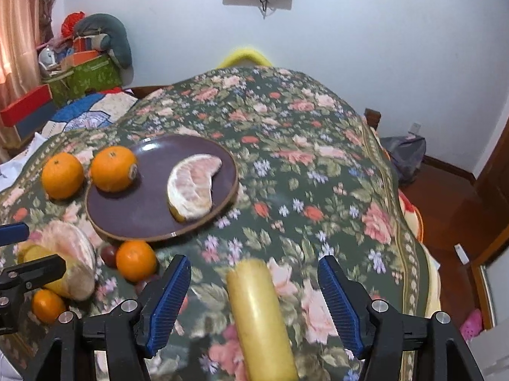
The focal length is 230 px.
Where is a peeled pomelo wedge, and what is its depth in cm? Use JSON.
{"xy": [189, 181], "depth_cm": 24.6}
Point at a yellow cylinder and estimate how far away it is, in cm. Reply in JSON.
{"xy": [273, 377], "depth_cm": 11.8}
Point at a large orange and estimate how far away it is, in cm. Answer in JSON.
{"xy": [113, 168], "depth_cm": 23.3}
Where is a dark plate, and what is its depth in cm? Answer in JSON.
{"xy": [137, 213], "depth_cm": 23.8}
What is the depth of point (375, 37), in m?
0.99
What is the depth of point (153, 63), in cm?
133.9
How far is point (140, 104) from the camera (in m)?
0.60
